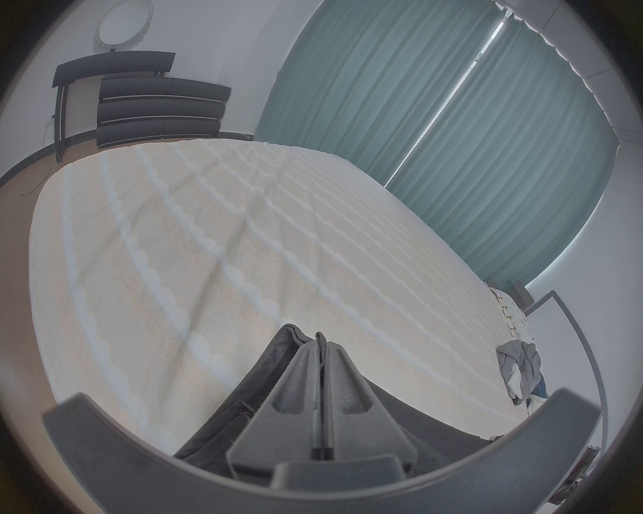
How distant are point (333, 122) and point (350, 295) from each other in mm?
1766

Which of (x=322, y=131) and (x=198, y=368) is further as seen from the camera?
(x=322, y=131)

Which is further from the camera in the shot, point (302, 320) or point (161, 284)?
point (302, 320)

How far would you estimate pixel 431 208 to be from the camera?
1287mm

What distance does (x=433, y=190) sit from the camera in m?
1.226

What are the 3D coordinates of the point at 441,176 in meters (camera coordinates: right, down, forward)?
(0.976, -0.650, 1.149)

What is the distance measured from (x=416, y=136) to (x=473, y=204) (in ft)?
2.375

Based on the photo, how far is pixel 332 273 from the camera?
0.866 ft

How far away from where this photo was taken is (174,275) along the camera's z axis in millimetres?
143

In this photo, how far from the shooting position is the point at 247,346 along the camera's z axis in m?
0.142

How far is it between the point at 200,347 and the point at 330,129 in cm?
187.2

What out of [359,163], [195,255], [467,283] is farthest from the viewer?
[359,163]

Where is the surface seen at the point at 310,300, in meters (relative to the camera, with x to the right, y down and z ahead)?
(-0.013, 0.054, 0.213)

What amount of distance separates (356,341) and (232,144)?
54.0cm

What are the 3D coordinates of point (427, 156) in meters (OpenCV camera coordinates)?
(0.860, -0.818, 1.149)

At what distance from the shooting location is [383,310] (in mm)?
266

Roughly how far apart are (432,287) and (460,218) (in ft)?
4.024

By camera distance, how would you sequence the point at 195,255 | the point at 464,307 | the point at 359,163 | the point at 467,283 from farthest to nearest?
the point at 359,163 → the point at 467,283 → the point at 464,307 → the point at 195,255

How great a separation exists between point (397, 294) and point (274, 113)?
89.35 inches

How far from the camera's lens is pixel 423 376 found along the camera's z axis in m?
0.209

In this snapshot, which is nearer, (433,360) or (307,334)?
(307,334)

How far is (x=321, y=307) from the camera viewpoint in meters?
0.214

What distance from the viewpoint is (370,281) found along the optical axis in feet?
0.978
